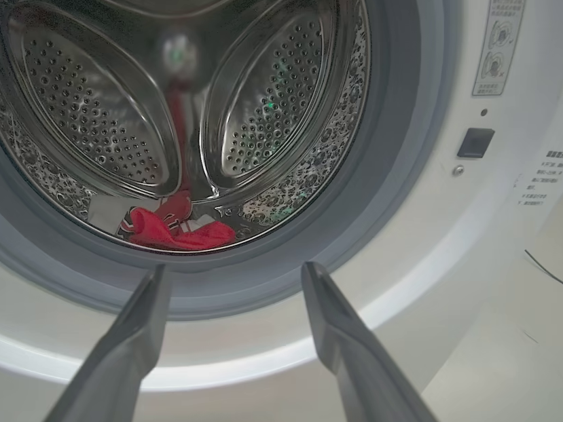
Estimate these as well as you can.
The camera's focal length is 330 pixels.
Prompt: Give the 3D distance separating the spot at (x=398, y=207) and the spot at (x=229, y=393).
A. 41 cm
B. 22 cm
C. 77 cm
Response: B

Prompt: Give the 3D distance separating the spot at (x=299, y=391) and the spot at (x=43, y=258).
A. 17 cm
B. 41 cm
C. 11 cm
D. 26 cm
Response: D

Prompt: Give the 3D distance separating the spot at (x=435, y=100) and the spot at (x=281, y=342).
A. 15 cm
B. 30 cm
C. 21 cm
Response: C

Prompt: Could you estimate how far the spot at (x=281, y=342) is from the camera?
A. 61 cm
B. 28 cm
Response: B

Prompt: Quick one: depth of the spot at (x=398, y=207)?
A. 24 cm
B. 15 cm
Response: A

Prompt: Depth-wise, the spot at (x=291, y=249) or the spot at (x=299, y=391): which comes first?
A. the spot at (x=299, y=391)
B. the spot at (x=291, y=249)
Response: B

Prompt: Range to the spot at (x=43, y=258)?
A. 2 cm
B. 4 cm
C. 9 cm
D. 19 cm
Response: D

